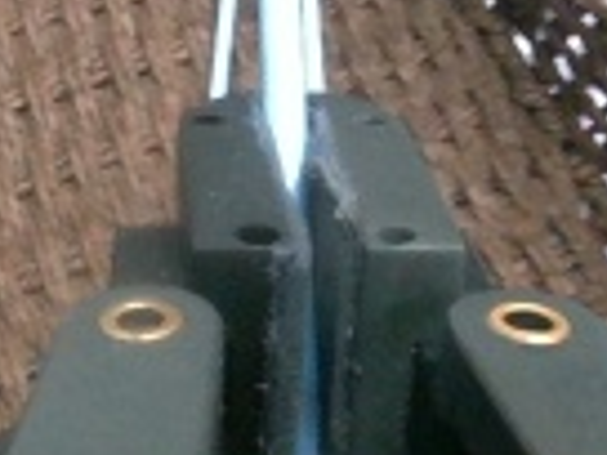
In terms of depth, which comes first from the camera: the spot at pixel (591,189) or the spot at pixel (33,292)?
Answer: spot at pixel (33,292)
Quick one: depth of the spot at pixel (426,153)? Answer in centimeters. Just the number.
Answer: 26.8
Which is the closer of the two, the spot at pixel (73,69) or the spot at pixel (444,225)?
Answer: spot at pixel (444,225)
the depth at the spot at pixel (11,149)? Answer in centimeters. Just the number.
Answer: 24.9
Determine whether the spot at pixel (493,194) is positioned at a distance of less than 20 cm from the camera.
Answer: No
How far off is the spot at pixel (33,292) from the spot at pixel (493,194)? Answer in centimeters. Just the number.
Answer: 12.4
